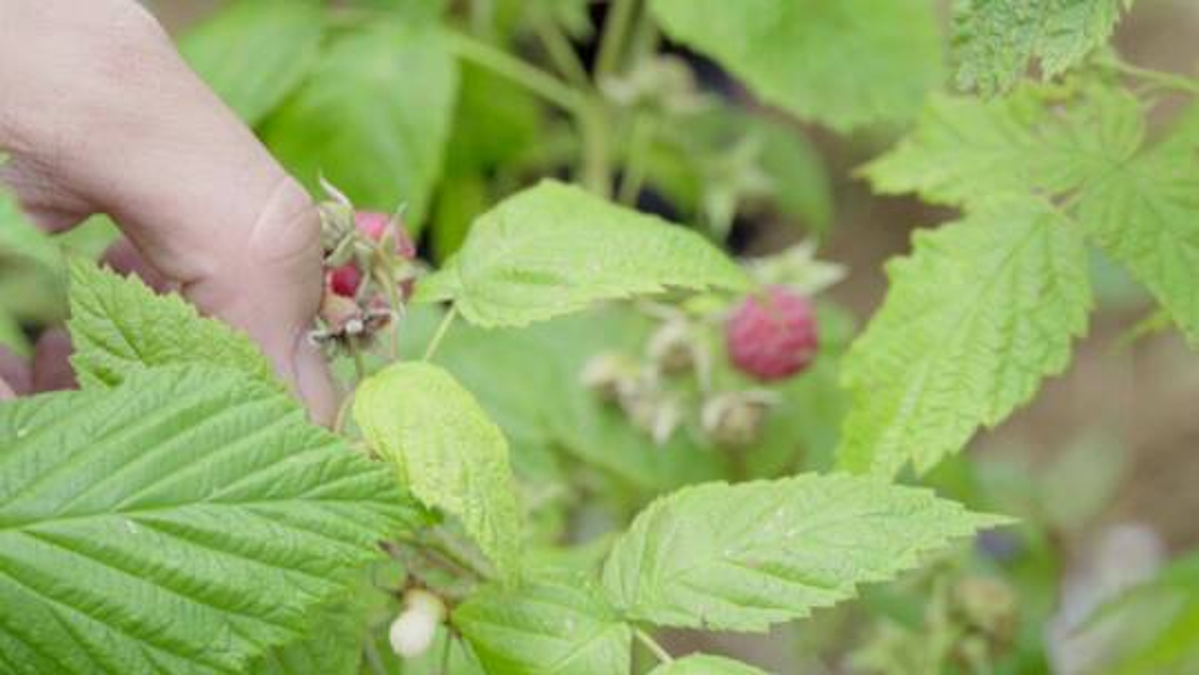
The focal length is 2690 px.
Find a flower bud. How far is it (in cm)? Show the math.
Position in the image: (736, 418)
Endpoints: (704, 431), (776, 398)
Apparent size = sqrt((776 - 704)**2 + (431 - 398)**2) = 79 px
True size ~ 1.6 cm
Depth = focal length * true size / apparent size = 2690 * 1.6 / 79 = 54.5 cm
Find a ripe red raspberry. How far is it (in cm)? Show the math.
Position in the image: (771, 334)
Endpoints: (733, 365), (811, 305)
Apparent size = sqrt((811 - 733)**2 + (365 - 305)**2) = 98 px
True size ~ 1.9 cm
Depth = focal length * true size / apparent size = 2690 * 1.9 / 98 = 52.2 cm
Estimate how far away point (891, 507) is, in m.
0.395
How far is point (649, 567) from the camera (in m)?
0.402
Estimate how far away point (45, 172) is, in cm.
40.9
